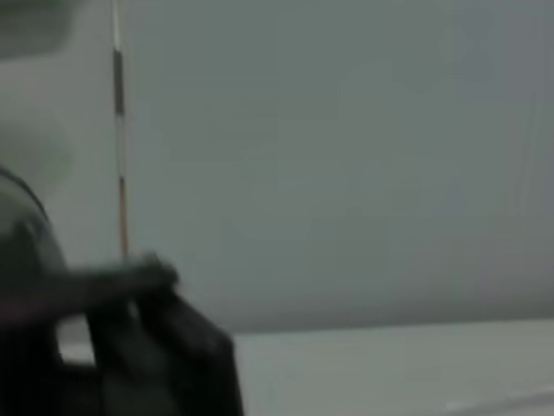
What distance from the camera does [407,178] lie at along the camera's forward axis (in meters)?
0.778

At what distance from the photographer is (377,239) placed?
0.791 m

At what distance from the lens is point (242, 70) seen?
73.4 cm

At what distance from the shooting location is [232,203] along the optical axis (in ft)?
2.511

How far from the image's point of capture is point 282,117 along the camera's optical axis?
749 mm

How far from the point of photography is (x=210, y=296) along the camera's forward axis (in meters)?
0.787

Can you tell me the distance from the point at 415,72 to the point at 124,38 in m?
0.201

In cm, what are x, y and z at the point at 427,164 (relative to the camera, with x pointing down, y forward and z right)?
(-3.2, 77.7, 10.8)

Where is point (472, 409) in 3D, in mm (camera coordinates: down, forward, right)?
(129, 695, 125)

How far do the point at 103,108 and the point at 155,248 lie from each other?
10.8cm

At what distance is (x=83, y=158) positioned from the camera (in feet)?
2.429

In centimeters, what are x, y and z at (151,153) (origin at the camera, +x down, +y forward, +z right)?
(-3.8, 74.5, -8.6)

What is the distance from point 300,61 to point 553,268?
0.253 meters

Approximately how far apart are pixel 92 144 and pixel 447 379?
0.287 m

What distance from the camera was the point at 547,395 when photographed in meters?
0.714

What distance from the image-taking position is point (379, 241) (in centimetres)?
79.1

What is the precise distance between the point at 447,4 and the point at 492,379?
10.09 inches

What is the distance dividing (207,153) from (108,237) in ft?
0.300
